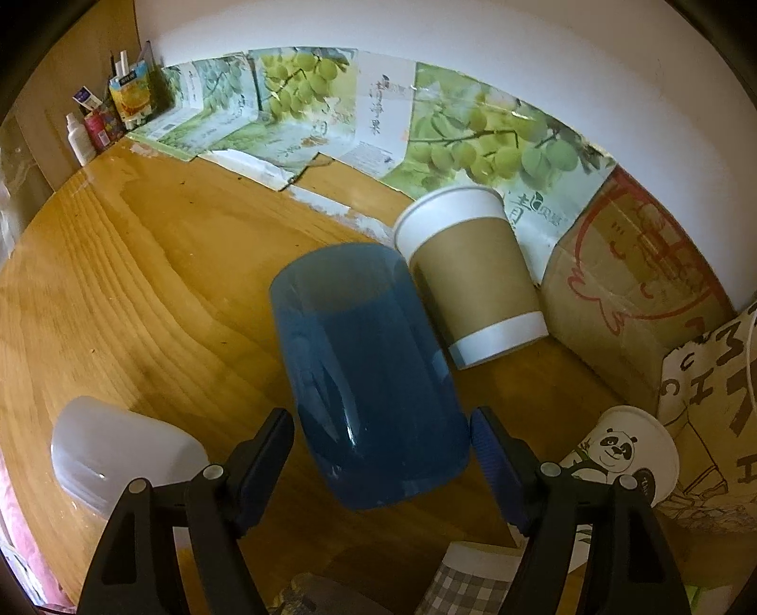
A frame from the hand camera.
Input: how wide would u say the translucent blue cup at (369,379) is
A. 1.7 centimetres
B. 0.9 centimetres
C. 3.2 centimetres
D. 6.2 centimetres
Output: D
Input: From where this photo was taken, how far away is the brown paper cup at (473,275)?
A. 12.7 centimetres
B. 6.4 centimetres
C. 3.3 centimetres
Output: A
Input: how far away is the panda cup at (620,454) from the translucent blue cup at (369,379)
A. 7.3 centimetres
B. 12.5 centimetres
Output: B
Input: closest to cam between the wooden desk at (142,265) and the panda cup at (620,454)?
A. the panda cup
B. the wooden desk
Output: A
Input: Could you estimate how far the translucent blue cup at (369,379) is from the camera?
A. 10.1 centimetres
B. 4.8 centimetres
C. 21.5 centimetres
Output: A
